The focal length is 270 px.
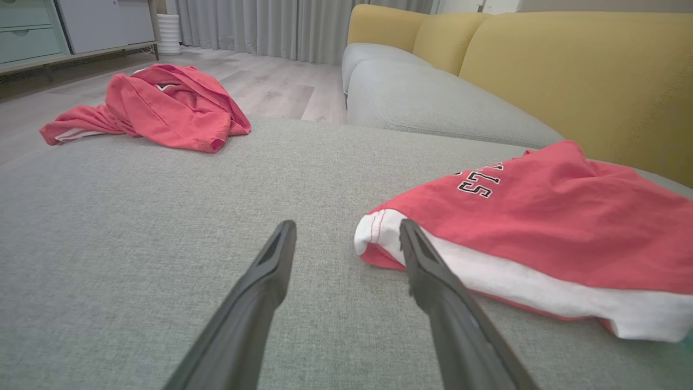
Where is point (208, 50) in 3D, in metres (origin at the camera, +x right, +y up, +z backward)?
(-1.672, 1.892, -3.122)

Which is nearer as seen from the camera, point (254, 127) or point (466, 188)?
point (466, 188)

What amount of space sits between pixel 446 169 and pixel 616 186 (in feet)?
0.493

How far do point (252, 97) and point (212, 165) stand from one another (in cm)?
172.1

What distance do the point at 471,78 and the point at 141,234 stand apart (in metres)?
1.567

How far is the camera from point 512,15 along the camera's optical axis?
1.128m

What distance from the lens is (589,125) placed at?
682 mm

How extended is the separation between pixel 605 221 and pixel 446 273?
0.201 metres

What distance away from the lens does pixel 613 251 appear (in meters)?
0.187

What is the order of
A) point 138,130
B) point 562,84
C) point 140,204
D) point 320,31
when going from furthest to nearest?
point 320,31
point 562,84
point 138,130
point 140,204

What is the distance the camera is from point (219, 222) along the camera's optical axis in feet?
0.663

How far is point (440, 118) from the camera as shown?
642mm

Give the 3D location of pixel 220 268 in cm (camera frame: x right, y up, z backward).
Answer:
(-8.3, -4.1, -17.2)

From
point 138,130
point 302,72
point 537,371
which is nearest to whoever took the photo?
point 537,371

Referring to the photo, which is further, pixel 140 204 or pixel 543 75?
pixel 543 75

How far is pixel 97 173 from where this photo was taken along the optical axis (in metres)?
0.239

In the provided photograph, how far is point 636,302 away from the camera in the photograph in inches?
6.53

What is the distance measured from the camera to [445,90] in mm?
853

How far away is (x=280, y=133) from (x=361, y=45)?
220.4 centimetres

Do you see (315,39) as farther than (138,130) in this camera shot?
Yes

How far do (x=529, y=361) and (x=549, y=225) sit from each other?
10.1cm

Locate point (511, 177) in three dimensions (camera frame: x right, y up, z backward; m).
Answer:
(0.135, 0.024, -0.214)

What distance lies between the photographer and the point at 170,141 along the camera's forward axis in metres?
0.294
